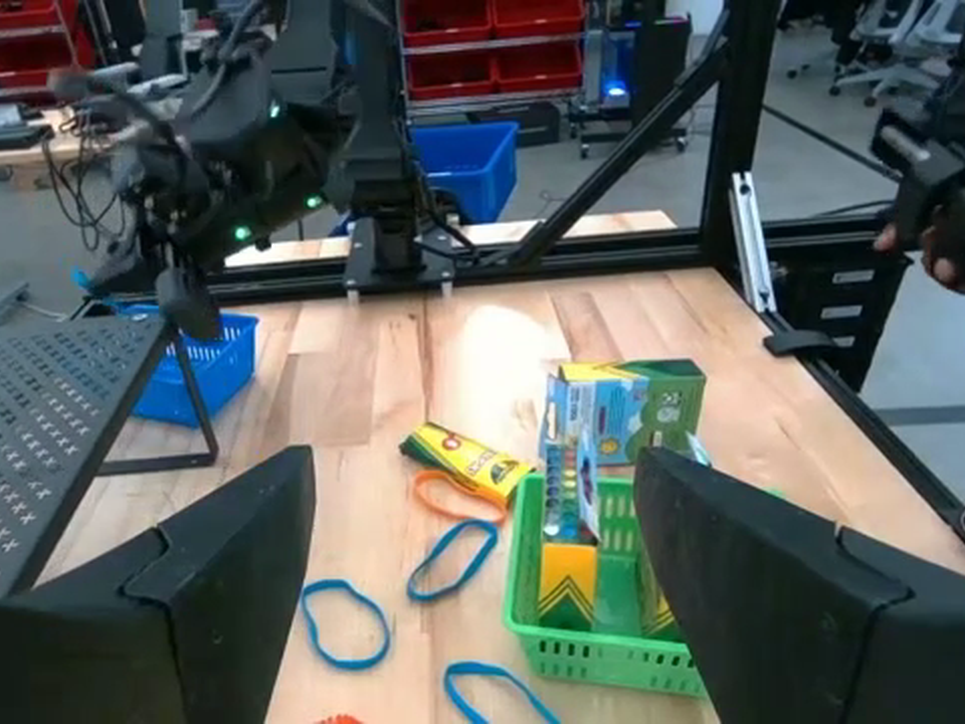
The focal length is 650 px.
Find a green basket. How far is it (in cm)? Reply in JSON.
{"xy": [602, 656], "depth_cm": 32.6}
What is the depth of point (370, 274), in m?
0.747
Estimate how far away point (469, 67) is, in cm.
417.3
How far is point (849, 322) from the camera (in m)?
0.768
